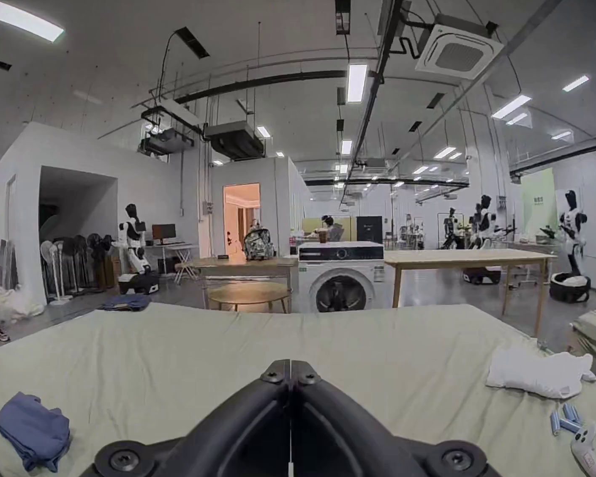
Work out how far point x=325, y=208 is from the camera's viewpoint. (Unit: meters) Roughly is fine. 8.4 m
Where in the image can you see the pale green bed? x=191, y=352
